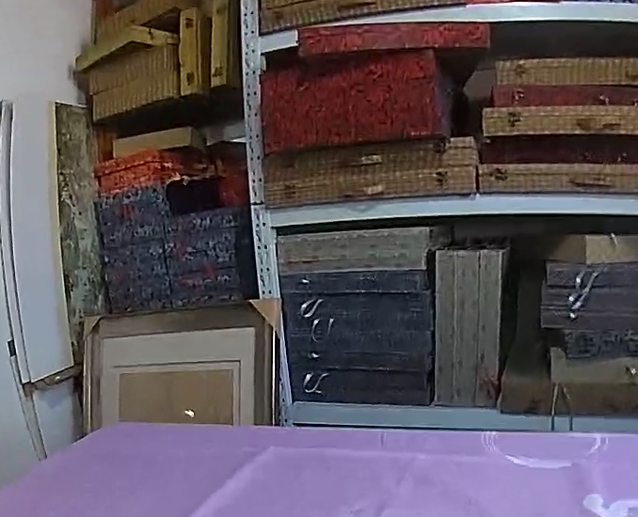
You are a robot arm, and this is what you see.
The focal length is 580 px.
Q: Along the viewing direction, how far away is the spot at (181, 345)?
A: roughly 152.0 centimeters
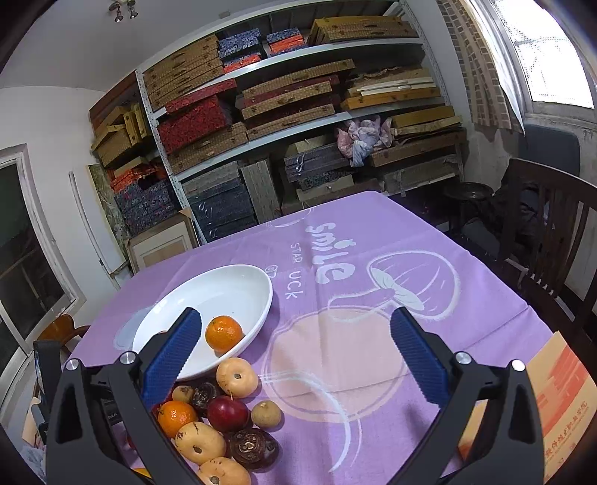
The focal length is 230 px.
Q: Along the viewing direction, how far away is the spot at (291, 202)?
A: roughly 142.0 centimeters
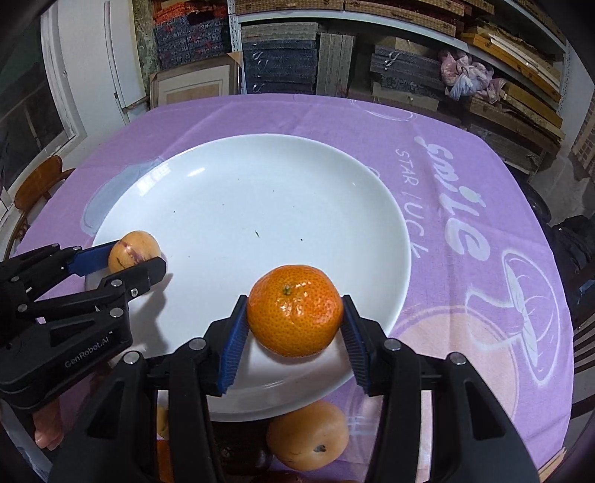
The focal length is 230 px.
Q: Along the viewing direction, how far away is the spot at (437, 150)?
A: roughly 29.6 centimeters
